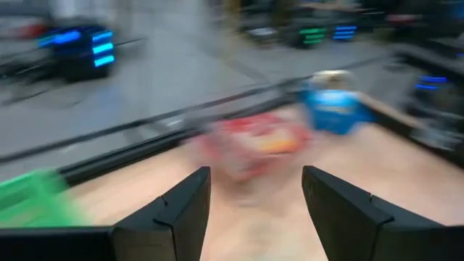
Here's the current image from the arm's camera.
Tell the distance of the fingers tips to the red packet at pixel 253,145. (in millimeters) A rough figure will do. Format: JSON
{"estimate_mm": 254}
